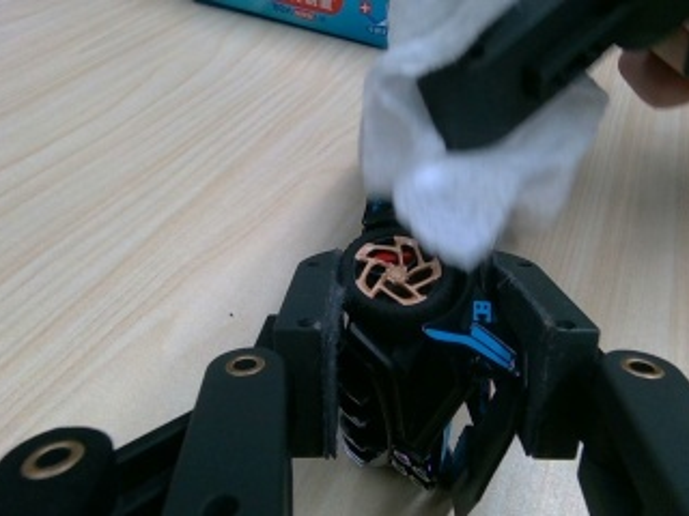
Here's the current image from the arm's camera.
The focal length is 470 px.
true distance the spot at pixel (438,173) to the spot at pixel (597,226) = 0.13 meters
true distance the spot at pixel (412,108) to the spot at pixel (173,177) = 0.14 meters
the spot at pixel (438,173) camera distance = 0.09 meters
